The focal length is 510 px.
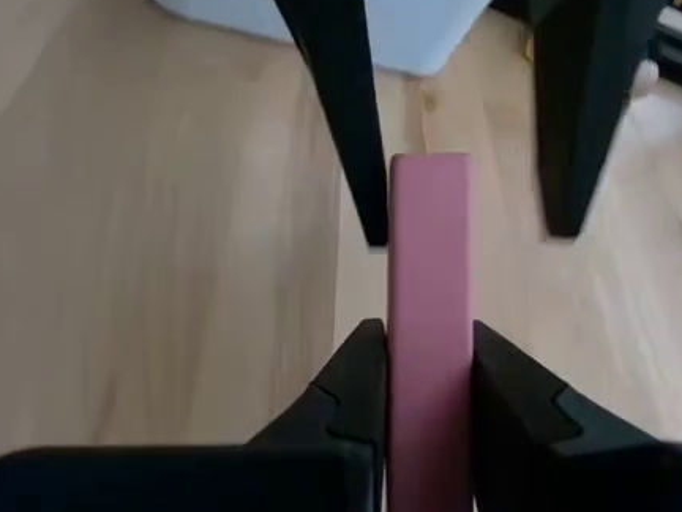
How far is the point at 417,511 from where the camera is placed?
0.264 ft

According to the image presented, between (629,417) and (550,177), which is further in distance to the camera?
(629,417)

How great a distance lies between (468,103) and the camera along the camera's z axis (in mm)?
318

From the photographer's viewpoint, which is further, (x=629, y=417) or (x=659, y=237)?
(x=659, y=237)

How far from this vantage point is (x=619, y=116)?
9.3cm

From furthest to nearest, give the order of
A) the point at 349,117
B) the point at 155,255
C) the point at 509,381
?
1. the point at 155,255
2. the point at 349,117
3. the point at 509,381

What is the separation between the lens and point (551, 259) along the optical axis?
0.858 ft

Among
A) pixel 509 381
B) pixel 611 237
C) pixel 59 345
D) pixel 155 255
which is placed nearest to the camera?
pixel 509 381

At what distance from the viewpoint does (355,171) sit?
0.096 m

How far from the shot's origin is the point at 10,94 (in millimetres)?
213

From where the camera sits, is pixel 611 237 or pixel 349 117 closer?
pixel 349 117

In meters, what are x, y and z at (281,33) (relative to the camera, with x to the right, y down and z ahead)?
(-0.032, -0.123, 0.284)

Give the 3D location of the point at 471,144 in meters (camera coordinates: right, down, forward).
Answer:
(0.076, -0.065, 0.295)

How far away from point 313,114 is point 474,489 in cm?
21.7

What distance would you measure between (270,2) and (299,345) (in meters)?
0.183

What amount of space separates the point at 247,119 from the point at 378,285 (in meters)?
0.103

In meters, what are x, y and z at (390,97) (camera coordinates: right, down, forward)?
(0.029, -0.092, 0.295)

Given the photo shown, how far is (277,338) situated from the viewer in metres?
0.190

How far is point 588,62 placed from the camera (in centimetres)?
9.1

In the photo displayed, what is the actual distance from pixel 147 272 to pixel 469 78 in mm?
248

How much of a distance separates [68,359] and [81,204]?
0.201 feet

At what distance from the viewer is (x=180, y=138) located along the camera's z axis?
22.8cm

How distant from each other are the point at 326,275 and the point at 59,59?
0.152 metres
